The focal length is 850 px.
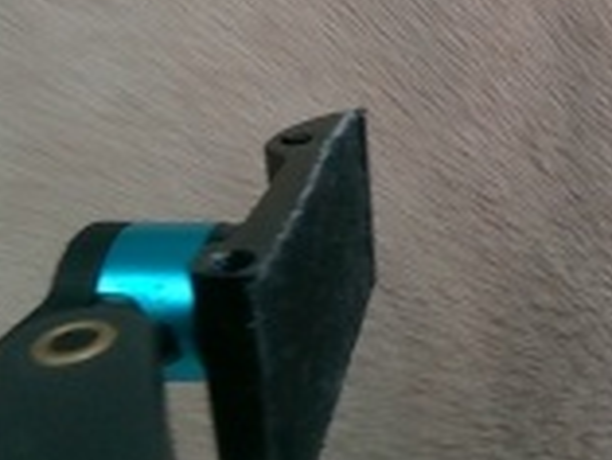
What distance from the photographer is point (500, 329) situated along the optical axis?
13.9 centimetres

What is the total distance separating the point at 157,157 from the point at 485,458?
8.1 cm

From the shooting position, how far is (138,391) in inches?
2.63

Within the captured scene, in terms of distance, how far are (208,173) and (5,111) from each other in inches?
1.78

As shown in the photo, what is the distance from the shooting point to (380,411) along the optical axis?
0.461 feet

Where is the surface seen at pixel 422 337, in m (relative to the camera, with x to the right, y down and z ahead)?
(0.020, 0.018, 0.143)

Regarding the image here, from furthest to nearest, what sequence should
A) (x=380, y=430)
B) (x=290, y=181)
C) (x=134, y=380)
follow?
(x=380, y=430) → (x=290, y=181) → (x=134, y=380)

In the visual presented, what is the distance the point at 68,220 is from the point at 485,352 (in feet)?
0.263

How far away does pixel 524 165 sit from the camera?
0.148 meters

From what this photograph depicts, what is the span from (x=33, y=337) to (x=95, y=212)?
0.313ft

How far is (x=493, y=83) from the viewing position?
15.6 cm

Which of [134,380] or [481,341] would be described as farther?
[481,341]

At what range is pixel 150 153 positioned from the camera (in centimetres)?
16.9

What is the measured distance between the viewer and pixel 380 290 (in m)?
0.148

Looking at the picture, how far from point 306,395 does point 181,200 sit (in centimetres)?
8.6

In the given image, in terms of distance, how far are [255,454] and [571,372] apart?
0.244 feet

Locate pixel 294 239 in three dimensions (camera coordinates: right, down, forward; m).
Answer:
(-0.001, 0.001, 0.081)

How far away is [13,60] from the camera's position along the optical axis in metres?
0.186

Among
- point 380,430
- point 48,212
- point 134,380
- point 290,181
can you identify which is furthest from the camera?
point 48,212

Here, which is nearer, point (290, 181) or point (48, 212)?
point (290, 181)

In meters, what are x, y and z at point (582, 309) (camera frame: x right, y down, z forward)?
(0.046, 0.014, 0.137)

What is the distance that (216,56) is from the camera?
17.4 cm

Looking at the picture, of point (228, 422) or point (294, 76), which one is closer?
point (228, 422)
